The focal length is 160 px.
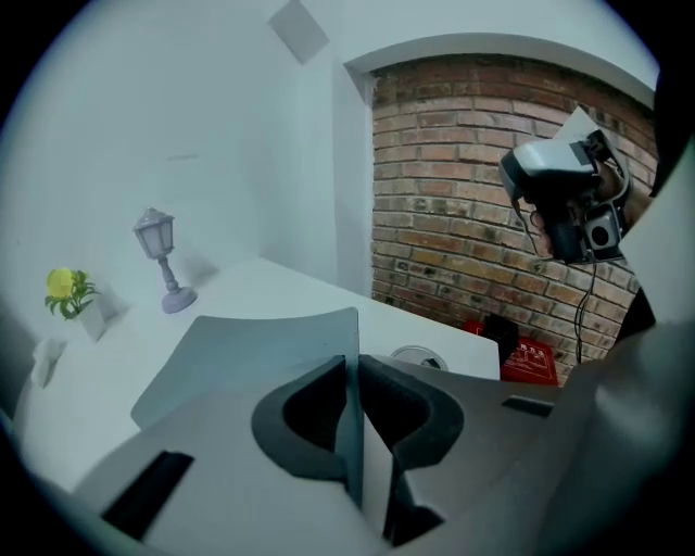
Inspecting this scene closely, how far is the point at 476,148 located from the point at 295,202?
23.10 inches

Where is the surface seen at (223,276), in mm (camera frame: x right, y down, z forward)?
(-308, -2, 346)

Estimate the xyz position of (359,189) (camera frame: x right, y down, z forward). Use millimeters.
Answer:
(40, -306, 531)

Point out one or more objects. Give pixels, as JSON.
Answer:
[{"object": "notebook", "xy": [250, 346]}]

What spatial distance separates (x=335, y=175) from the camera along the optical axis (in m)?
0.43

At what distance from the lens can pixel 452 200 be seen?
16.80 inches

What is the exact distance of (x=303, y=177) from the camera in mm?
480

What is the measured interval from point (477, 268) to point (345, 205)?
471 mm

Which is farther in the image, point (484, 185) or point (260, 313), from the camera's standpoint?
point (484, 185)

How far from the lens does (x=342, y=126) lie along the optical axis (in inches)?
15.46

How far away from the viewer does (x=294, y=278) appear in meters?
0.34

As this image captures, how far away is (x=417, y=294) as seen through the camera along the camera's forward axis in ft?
2.00

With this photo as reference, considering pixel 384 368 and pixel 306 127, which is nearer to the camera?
pixel 384 368

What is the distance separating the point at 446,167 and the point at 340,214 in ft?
1.19

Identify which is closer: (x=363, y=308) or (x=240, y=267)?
(x=363, y=308)

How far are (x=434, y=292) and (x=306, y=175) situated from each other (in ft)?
1.98

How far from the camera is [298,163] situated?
0.47 metres

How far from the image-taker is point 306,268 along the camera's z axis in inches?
23.92
